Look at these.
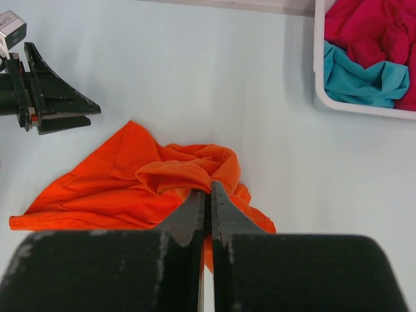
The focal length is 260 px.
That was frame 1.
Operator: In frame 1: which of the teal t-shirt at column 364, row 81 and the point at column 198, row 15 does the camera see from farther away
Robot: the point at column 198, row 15
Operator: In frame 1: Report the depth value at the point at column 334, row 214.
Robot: 48.0 cm
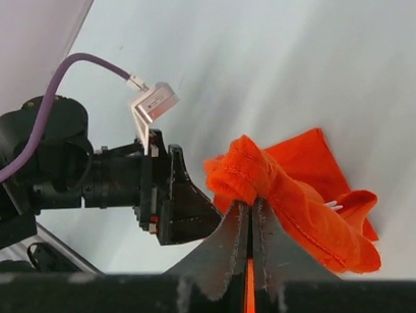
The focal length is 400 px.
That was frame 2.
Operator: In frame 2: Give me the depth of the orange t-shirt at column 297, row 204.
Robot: 16.4 cm
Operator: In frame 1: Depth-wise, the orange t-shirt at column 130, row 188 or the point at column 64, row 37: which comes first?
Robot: the orange t-shirt at column 130, row 188
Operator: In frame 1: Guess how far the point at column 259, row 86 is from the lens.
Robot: 52.1 cm
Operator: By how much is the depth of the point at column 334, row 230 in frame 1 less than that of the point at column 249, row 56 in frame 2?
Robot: 8.7 cm
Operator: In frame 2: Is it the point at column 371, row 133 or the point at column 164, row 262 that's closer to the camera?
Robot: the point at column 371, row 133
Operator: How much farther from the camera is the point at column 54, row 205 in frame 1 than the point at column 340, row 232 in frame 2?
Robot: 28.0 cm
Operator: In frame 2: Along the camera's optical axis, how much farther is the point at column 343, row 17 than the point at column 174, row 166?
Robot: 9.9 cm
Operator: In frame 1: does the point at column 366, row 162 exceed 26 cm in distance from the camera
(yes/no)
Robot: yes
